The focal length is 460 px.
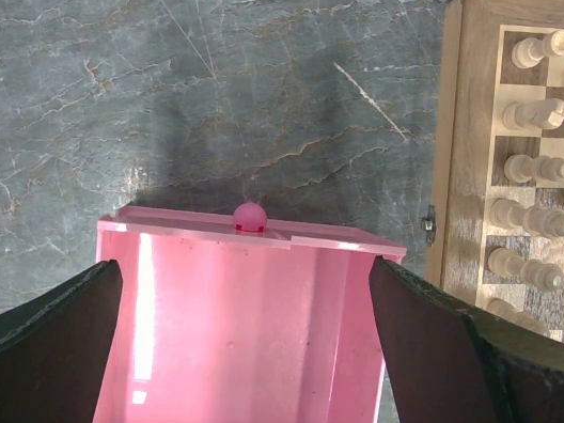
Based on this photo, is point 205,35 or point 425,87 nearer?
point 205,35

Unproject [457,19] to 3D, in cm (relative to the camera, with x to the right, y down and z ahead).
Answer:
(10.5, -11.5, 28.4)

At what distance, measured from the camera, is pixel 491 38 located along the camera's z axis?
27.9 cm

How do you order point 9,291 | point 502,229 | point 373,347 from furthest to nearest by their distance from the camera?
point 502,229 > point 9,291 > point 373,347

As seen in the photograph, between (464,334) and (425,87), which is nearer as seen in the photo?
(464,334)

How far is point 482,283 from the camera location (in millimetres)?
297

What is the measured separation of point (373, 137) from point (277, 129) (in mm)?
62

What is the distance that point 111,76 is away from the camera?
0.268 metres

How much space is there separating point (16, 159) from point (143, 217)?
0.304ft

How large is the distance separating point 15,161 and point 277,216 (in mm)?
162

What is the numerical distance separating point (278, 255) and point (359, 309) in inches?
2.32

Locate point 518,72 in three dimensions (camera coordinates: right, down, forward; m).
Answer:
(0.141, -0.084, 0.284)

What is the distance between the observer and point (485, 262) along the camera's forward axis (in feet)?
0.971

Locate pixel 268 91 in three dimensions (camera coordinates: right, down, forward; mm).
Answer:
(-9, -74, 285)

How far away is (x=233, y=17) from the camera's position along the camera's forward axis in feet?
0.908

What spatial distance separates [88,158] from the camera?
0.271 m

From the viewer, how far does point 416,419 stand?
0.365 feet

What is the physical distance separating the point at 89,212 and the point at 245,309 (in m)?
0.115

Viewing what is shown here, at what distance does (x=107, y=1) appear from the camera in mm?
263

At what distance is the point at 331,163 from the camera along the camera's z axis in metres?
0.297

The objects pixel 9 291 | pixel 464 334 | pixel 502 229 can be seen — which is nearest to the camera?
pixel 464 334

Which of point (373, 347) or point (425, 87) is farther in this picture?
point (425, 87)

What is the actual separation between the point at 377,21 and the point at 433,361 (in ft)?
0.802
